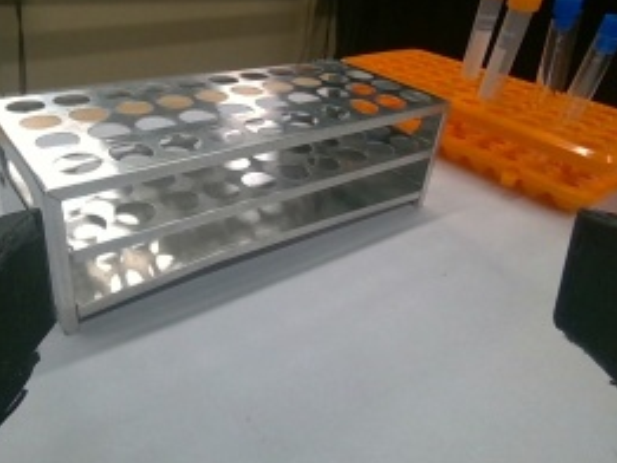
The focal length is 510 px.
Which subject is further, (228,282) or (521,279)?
(521,279)

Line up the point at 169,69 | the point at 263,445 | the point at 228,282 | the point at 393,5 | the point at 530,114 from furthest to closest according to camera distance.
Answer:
1. the point at 169,69
2. the point at 393,5
3. the point at 530,114
4. the point at 228,282
5. the point at 263,445

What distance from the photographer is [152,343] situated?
0.717 ft

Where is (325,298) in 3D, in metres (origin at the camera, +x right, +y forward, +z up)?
(0.007, 0.263, -0.034)

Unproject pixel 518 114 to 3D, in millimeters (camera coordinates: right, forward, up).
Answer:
(155, 401, 88)

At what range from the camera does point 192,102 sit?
26.7 cm

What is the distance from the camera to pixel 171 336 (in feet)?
0.73

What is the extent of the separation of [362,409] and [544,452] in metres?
0.07

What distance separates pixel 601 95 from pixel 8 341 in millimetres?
1348

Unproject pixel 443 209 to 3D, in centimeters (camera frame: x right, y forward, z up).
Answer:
(9.0, 36.2, 1.6)

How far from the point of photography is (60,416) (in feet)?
0.59

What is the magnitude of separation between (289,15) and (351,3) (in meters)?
0.41

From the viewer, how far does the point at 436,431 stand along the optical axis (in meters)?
0.21

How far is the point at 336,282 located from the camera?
0.908 ft

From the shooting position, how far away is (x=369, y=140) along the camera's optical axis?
308 millimetres

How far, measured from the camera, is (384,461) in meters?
0.19

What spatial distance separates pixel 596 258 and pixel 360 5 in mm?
1552

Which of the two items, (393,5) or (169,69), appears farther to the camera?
(169,69)

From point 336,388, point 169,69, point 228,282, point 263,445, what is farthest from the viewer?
point 169,69

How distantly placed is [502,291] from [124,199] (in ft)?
0.67

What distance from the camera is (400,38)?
1.57 m

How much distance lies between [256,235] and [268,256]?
20 mm

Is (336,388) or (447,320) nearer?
(336,388)
